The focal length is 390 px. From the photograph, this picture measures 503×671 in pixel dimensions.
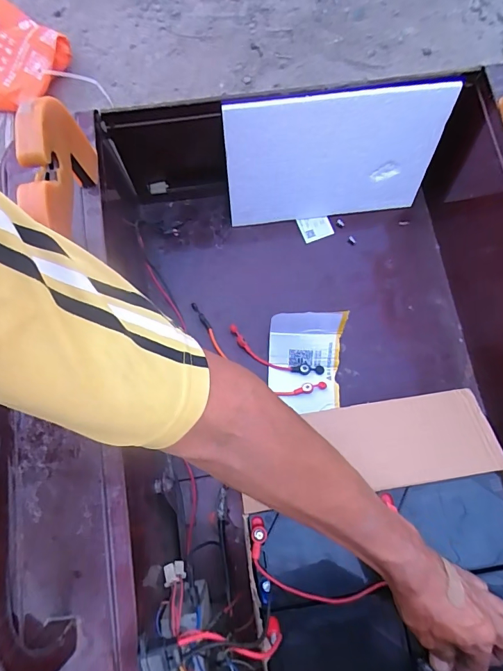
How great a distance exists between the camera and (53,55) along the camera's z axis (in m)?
1.013

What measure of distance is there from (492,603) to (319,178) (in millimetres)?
545

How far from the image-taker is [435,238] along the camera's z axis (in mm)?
644

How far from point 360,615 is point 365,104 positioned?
0.586 meters

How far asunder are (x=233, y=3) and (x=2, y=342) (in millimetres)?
1468

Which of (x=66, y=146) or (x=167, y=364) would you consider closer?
(x=167, y=364)

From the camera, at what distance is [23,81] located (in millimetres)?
973

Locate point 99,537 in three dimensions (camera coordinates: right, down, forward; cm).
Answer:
(-13.8, 18.3, 35.7)

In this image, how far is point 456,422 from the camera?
0.474m

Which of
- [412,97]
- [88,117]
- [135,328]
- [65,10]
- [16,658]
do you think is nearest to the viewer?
[135,328]

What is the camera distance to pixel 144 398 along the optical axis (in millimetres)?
224

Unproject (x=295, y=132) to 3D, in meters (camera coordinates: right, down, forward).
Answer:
(0.056, -0.259, 0.503)

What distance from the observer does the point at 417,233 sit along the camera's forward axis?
0.644 m

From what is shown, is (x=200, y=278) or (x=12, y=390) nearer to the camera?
(x=12, y=390)

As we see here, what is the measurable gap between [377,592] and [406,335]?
34.3 centimetres

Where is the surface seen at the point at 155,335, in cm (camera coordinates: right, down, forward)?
(-5.8, 0.0, 23.7)

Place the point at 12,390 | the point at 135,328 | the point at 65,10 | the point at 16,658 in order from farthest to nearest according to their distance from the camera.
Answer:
1. the point at 65,10
2. the point at 16,658
3. the point at 135,328
4. the point at 12,390

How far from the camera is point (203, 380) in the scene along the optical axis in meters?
0.257

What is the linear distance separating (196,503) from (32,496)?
23.0cm

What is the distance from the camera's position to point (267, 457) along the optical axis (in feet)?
0.935

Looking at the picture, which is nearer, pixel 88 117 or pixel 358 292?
pixel 88 117

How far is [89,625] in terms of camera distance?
341 millimetres

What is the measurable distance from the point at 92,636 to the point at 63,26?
1.374m
